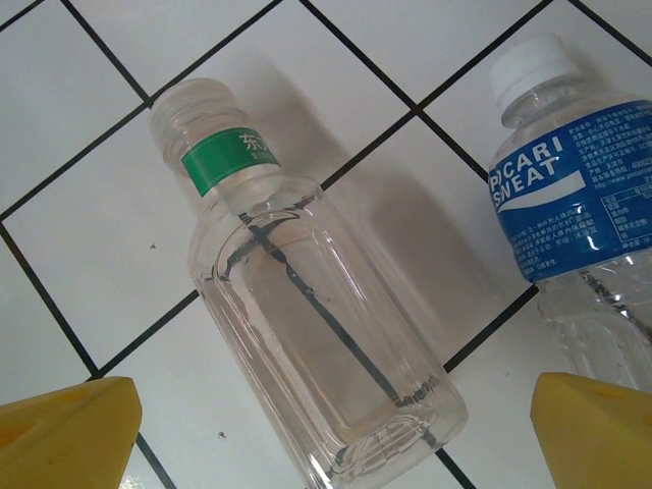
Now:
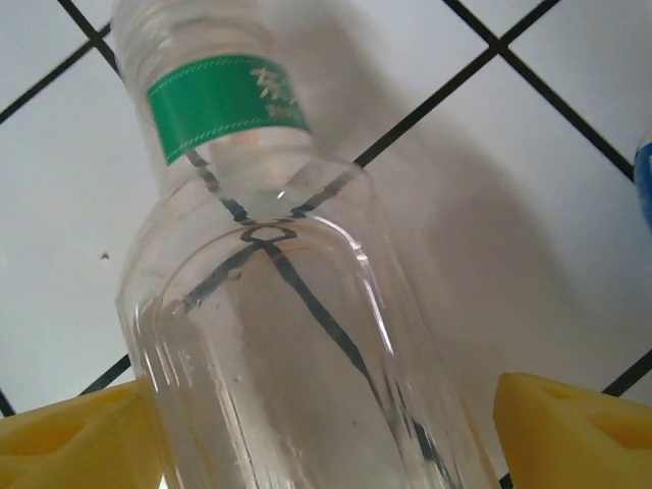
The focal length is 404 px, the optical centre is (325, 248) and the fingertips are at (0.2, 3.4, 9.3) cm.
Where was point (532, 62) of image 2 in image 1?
[438, 120]
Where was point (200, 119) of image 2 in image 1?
[216, 168]
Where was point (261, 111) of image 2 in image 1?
[249, 157]
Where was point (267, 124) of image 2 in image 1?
[254, 164]
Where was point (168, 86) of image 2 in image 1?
[193, 154]
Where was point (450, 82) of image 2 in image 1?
[382, 135]
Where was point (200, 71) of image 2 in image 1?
[209, 143]
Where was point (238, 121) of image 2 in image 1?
[238, 165]
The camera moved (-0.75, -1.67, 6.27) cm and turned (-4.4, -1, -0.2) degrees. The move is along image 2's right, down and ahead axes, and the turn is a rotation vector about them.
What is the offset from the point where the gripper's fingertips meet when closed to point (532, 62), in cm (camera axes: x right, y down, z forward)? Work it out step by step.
Same point in image 1: (438, 120)
Lens distortion: small
With the camera's turn undone = (438, 120) rotated by (4.4, 1, 0.2) degrees = (449, 85)
Shift in x = 449 − 532 = -83 px
Pixels from centre = 449 − 325 = 124 px
Depth = (focal length × move right − pixels from centre × move ahead) / shift = (404 × (-0.75) − 124 × 6.27) / (-83) = (-303 − 777.48) / (-83) = -1080.48 / (-83) = 13.0 cm
Right of the camera = (x − centre x) × depth / focal length = (532 − 325) × 13.0 / 404 = 6.7 cm
Down from the camera = (y − centre y) × depth / focal length = (62 − 248) × 13.0 / 404 = -6.0 cm
From the fingertips = (right, down, depth) − fingertips = (6.7, -6.0, 13.0) − (0.2, 3.4, 9.3) = (6.5, -9.4, 3.7) cm
Between the fingers? no
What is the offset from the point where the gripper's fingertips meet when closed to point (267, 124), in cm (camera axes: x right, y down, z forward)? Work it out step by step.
Same point in image 1: (254, 164)
Lens distortion: small
With the camera's turn undone = (254, 164) rotated by (4.4, 1, 0.2) degrees = (260, 131)
Shift in x = 260 − 267 = -7 px, too small to triangulate
Depth ≈ 9.2 cm
Right of the camera = (x − centre x) × depth / focal length = (267 − 325) × 9.2 / 404 = -1.3 cm
Down from the camera = (y − centre y) × depth / focal length = (124 − 248) × 9.2 / 404 = -2.8 cm
From the fingertips = (right, down, depth) − fingertips = (-1.3, -2.8, 9.2) − (0.2, 3.4, 9.3) = (-1.5, -6.2, -0.1) cm
Between the fingers? no
